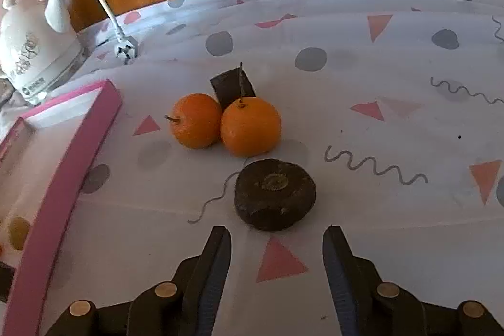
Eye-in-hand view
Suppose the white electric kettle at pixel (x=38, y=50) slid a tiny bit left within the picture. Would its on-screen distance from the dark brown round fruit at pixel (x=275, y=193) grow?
yes
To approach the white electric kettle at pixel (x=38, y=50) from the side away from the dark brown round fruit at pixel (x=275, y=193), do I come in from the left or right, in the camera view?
left
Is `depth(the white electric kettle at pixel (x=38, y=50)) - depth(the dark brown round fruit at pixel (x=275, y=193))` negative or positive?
positive
